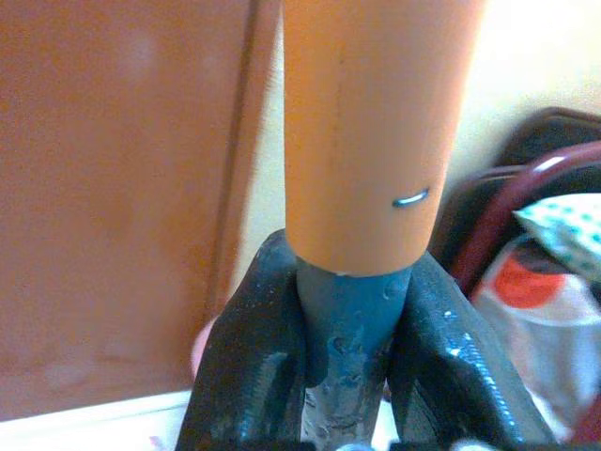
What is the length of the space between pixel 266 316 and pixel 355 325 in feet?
0.050

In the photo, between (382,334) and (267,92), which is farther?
(267,92)

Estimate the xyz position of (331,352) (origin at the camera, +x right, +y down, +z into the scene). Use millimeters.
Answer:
(5, 23, 70)

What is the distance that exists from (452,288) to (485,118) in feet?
2.520

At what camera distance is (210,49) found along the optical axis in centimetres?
48.1

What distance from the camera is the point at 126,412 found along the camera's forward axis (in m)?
0.830

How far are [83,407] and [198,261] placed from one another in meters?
0.432

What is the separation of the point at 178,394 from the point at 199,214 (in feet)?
1.629

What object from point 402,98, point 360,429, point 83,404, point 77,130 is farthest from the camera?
point 83,404

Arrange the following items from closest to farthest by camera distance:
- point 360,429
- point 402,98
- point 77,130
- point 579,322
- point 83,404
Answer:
point 402,98, point 360,429, point 77,130, point 579,322, point 83,404

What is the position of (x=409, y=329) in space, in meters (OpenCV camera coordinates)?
(0.018, 0.018, 0.065)

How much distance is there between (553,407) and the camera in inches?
25.29

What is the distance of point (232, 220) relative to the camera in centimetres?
65.3

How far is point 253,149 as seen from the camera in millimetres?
588

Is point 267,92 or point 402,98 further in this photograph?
point 267,92

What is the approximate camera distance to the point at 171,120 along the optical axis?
1.684ft

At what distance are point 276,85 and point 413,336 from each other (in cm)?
52.9

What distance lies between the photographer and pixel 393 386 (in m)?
0.073

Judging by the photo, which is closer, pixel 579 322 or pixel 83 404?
pixel 579 322

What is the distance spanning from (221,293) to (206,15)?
19.03 inches

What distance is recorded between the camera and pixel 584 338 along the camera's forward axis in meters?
0.613

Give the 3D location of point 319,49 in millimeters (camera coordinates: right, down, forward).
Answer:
(2, -25, 54)

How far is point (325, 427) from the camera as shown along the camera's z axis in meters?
0.087
